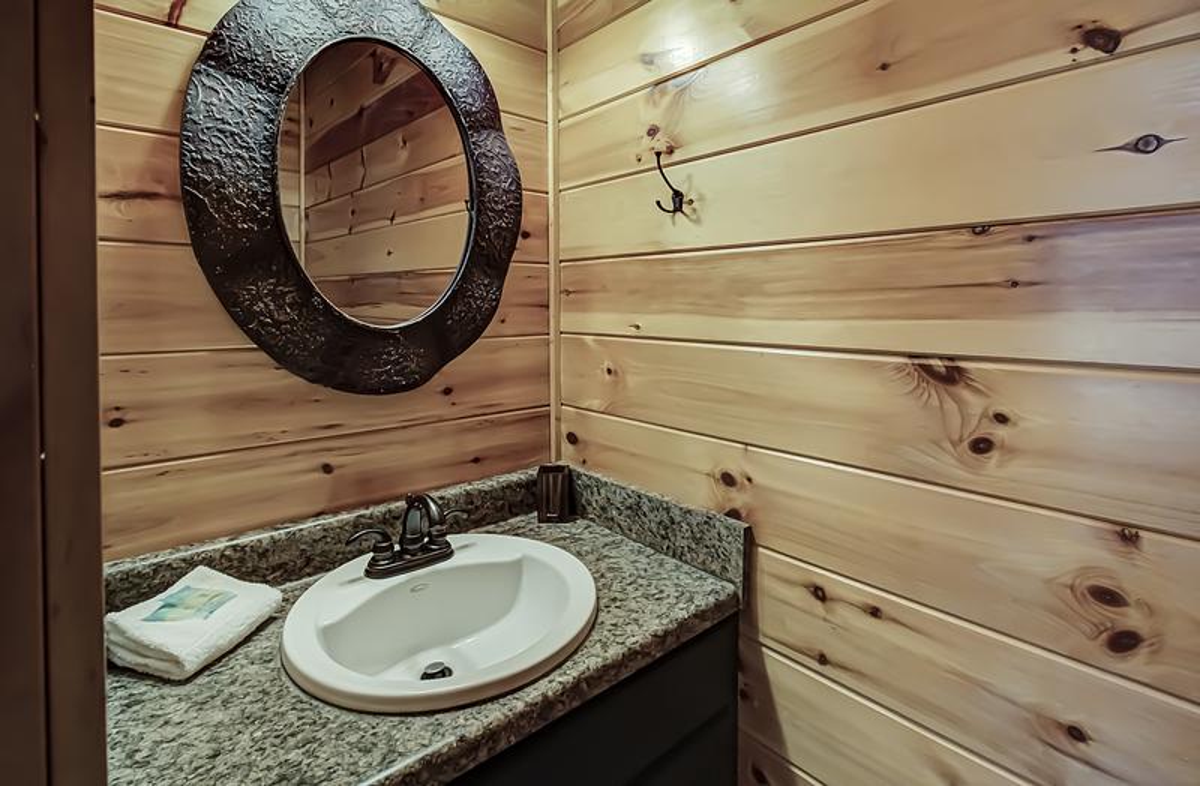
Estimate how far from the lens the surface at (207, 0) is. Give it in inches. 43 in.
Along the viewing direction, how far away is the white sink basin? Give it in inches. 48 in.
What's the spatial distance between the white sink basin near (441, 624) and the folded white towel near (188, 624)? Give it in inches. 15 in.
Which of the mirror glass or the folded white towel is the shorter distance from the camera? The folded white towel.
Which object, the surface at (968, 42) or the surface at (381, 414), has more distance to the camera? The surface at (381, 414).
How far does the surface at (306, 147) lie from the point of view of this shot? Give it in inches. 46 in.
